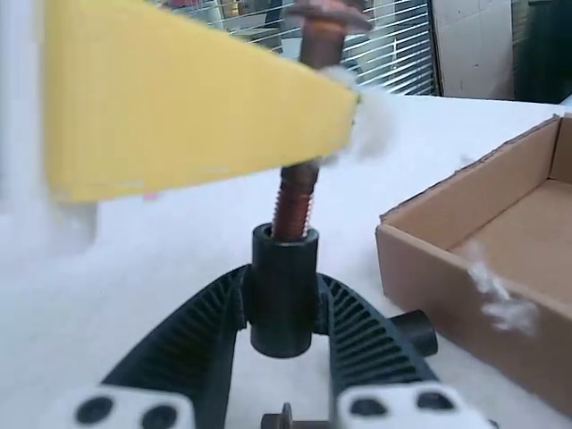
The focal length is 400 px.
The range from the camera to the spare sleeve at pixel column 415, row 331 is 155 millimetres.
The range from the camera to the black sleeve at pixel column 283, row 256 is 107 millimetres.
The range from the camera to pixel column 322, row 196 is 295 millimetres.
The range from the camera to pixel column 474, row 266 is 141 millimetres.
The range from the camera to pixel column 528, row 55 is 1404 millimetres.
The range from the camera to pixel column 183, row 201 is 320 millimetres.
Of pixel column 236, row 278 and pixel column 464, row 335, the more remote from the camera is pixel column 464, row 335.
